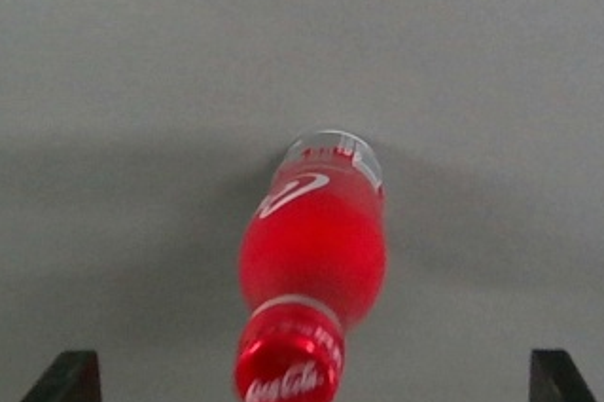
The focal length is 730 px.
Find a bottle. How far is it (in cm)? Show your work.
Position in the image: (313, 255)
Edge pixels: (238, 276), (380, 281)
Span in pixels = √((380 − 238)² + (281 − 276)²) = 142 px
True span ≈ 4.4 cm
Distance from the camera = focal length × true span ÷ span in pixels = 730 × 4.4 ÷ 142 = 22.6 cm
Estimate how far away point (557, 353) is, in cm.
13.2
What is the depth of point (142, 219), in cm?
35.5
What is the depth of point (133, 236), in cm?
35.7
